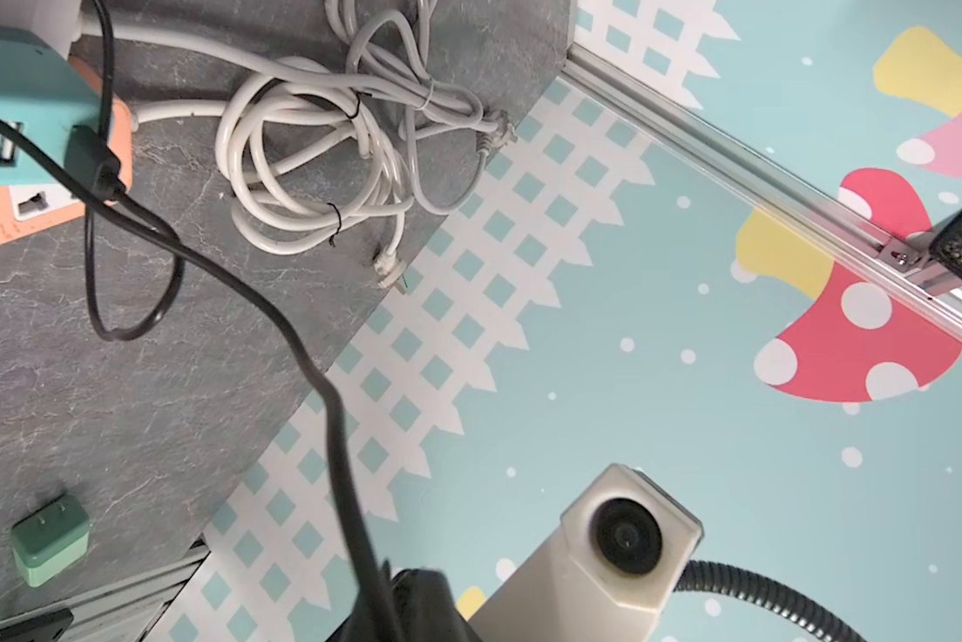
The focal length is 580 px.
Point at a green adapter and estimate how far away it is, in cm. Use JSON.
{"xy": [50, 537], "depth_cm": 38.2}
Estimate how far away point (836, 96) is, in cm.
52.7
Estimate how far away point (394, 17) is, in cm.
35.0
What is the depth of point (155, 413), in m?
0.437
